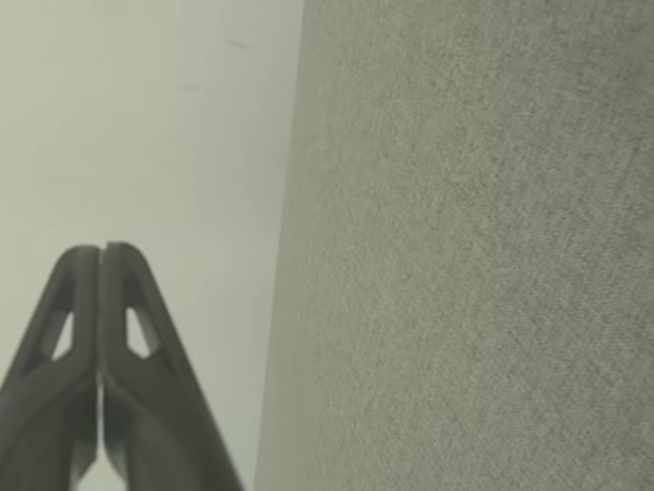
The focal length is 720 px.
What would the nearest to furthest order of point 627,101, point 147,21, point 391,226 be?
point 627,101 → point 391,226 → point 147,21

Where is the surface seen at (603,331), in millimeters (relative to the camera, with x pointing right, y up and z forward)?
(63, -20, 192)

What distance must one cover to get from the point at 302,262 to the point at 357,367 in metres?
0.090

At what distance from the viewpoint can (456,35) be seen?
0.804ft

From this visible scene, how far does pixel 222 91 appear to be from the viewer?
1.846 feet

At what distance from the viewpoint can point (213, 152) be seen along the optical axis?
0.580 metres

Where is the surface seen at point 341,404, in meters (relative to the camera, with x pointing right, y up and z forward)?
(0.006, -0.076, 0.359)

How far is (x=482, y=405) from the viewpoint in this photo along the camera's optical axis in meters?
0.241

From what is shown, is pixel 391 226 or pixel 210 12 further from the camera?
pixel 210 12

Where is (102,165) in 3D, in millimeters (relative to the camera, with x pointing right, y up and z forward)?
(-175, 65, 551)

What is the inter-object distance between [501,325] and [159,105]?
0.387m

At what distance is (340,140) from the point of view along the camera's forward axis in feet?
1.149

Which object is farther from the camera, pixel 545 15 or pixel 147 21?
pixel 147 21

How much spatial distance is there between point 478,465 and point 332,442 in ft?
0.455

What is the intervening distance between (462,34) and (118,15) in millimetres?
344

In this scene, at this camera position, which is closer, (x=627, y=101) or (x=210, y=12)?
(x=627, y=101)

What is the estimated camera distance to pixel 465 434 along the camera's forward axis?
0.251 meters

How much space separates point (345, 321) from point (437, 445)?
9.4cm

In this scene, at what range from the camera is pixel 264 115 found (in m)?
0.584

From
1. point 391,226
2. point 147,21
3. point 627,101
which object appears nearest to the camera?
point 627,101

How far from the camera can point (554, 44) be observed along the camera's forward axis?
0.203 meters

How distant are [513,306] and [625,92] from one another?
0.068 meters

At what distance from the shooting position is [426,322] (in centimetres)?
27.3
